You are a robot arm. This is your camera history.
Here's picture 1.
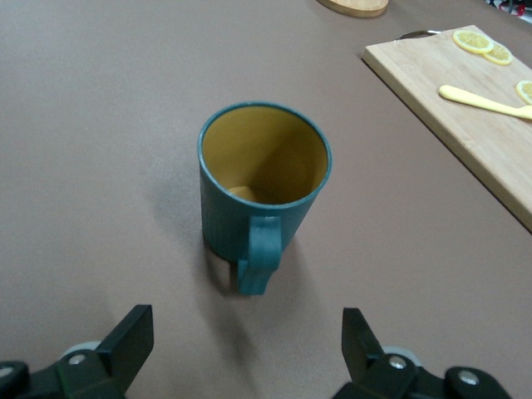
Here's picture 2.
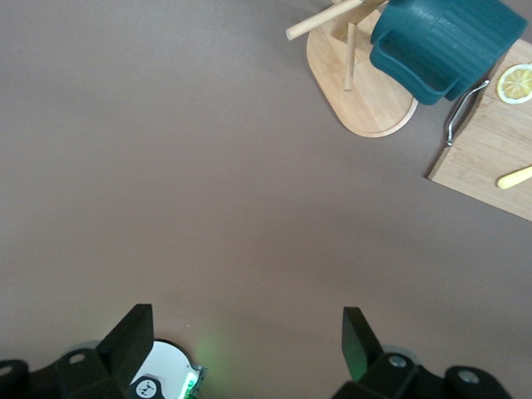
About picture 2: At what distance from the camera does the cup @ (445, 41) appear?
approximately 25.9 cm
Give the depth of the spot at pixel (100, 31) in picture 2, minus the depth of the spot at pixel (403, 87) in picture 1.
12.1 cm
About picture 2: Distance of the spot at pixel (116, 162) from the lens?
approximately 59.1 cm
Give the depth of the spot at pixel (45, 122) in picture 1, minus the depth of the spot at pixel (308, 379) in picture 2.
-45.4 cm
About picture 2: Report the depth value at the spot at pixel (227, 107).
approximately 54.9 cm
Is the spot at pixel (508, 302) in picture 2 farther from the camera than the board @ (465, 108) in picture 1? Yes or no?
yes
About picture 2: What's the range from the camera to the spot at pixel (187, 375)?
approximately 72.9 cm
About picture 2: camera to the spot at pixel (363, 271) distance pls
approximately 64.3 cm
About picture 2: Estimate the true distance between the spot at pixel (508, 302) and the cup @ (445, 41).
approximately 61.9 cm
